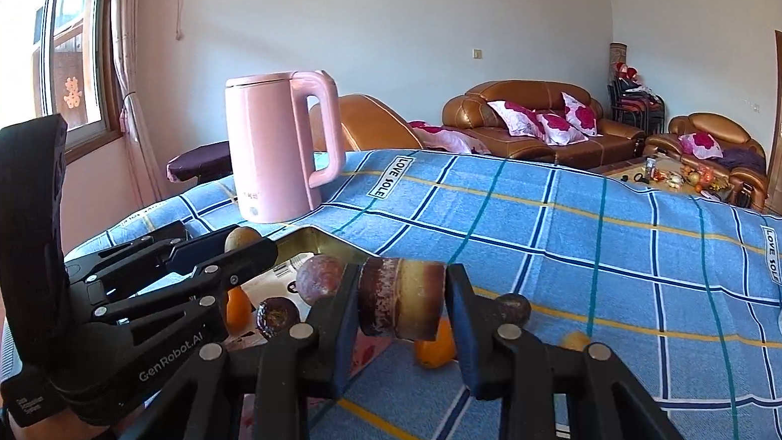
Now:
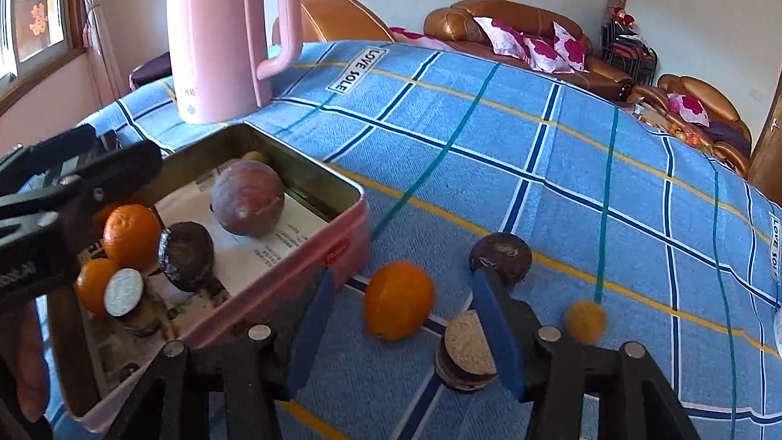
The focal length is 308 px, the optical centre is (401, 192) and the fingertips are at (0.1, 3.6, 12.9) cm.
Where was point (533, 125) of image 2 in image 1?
[535, 209]
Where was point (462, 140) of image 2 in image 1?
[478, 229]
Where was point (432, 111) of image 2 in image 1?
[454, 209]
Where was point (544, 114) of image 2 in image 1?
[543, 198]
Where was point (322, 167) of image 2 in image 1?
[375, 257]
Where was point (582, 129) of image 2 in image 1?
[575, 205]
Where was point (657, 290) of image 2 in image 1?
[644, 319]
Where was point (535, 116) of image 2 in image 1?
[536, 201]
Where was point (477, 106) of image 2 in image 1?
[489, 200]
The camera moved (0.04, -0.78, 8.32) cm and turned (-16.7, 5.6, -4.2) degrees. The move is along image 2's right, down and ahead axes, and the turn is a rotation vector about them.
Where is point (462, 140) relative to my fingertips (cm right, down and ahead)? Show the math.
Same point in image 1: (478, 229)
Lens distortion: too large to triangulate
Depth by eye ≈ 28.3 cm
Right of the camera ≈ 5.7 cm
Down from the camera ≈ -4.9 cm
From the fingertips = (right, down, depth) - fingertips = (5.7, -4.9, 28.3) - (0.1, 3.6, 12.9) = (5.6, -8.5, 15.4) cm
Would closing now pinch that exact spot? no
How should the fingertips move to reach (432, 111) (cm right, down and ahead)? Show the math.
Same point in image 1: (454, 209)
Lens distortion: too large to triangulate
Depth by eye ≈ 31.0 cm
Right of the camera ≈ 3.2 cm
Down from the camera ≈ -8.4 cm
From the fingertips = (right, down, depth) - fingertips = (3.2, -8.4, 31.0) - (0.1, 3.6, 12.9) = (3.1, -12.0, 18.1) cm
Would closing now pinch that exact spot? no
